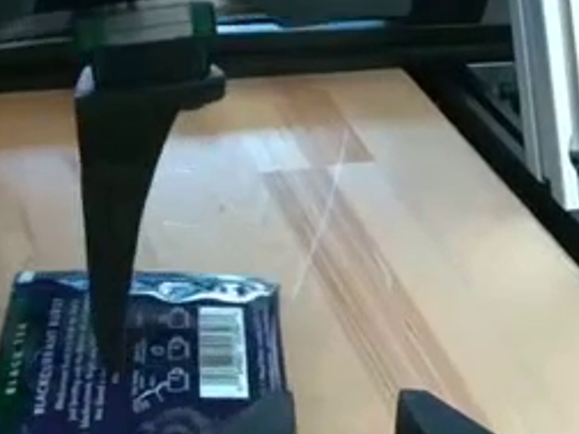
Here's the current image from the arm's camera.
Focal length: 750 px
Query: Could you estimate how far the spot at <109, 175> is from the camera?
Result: It's 6.2 in away.
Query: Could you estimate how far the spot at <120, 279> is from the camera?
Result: It's 6.8 in away.
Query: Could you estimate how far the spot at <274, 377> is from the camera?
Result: It's 7.6 in away.
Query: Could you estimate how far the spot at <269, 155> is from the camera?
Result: It's 10.7 in away.
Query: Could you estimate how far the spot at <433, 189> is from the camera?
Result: It's 10.7 in away.
